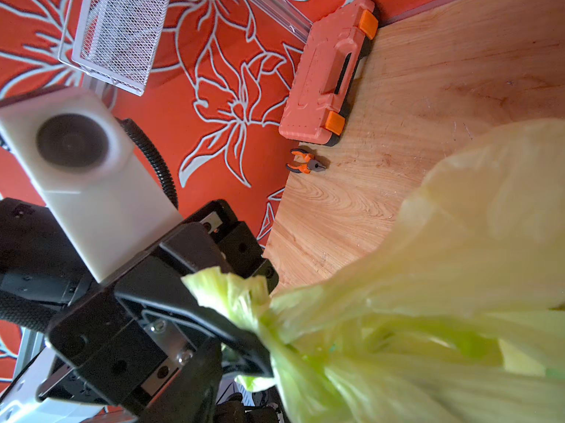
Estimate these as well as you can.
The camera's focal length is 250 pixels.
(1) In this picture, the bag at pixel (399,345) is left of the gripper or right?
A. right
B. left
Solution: A
